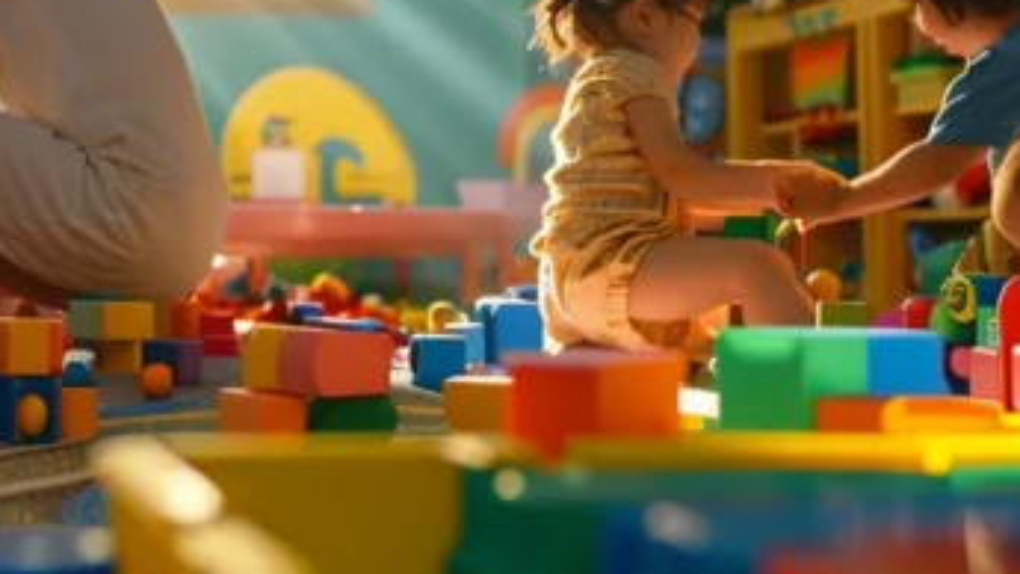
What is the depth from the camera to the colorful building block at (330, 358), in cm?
154.6
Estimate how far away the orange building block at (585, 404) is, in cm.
84.7
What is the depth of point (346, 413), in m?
1.57
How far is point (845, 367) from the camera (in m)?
1.04
